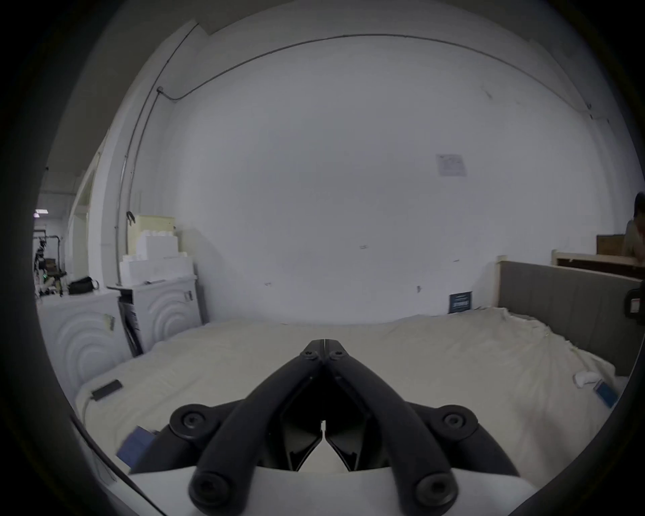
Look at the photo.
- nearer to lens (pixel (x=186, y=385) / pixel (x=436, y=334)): Pixel (x=186, y=385).
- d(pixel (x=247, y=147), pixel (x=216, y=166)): 31.6 centimetres.
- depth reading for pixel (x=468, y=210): 98.5 centimetres.
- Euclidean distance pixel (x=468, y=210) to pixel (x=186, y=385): 172.0 centimetres.
